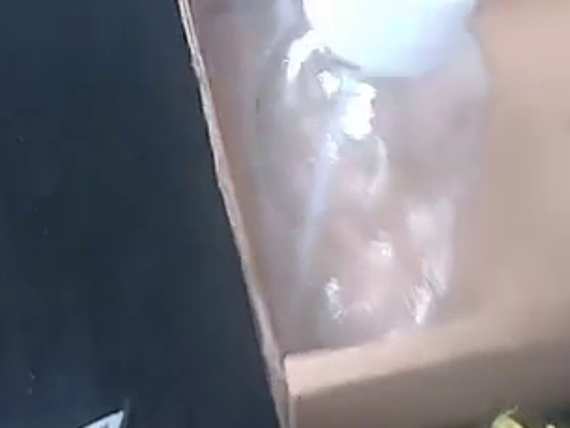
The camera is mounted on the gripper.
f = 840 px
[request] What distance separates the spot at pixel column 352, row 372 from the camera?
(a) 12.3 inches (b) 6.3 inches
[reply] b
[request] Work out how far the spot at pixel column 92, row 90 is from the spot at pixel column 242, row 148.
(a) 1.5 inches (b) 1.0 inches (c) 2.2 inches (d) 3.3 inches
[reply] c
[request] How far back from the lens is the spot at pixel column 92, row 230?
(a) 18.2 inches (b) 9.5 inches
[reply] b
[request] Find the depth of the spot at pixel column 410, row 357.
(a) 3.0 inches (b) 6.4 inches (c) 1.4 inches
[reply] b
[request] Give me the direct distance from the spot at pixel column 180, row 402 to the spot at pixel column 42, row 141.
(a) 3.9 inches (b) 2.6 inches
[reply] a
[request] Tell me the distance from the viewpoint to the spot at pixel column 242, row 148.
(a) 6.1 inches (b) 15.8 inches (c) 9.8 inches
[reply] c
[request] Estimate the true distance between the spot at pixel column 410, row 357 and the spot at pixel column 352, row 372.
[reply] 0.5 inches
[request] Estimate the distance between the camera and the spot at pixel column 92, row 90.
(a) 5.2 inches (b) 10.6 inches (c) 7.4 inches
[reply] b
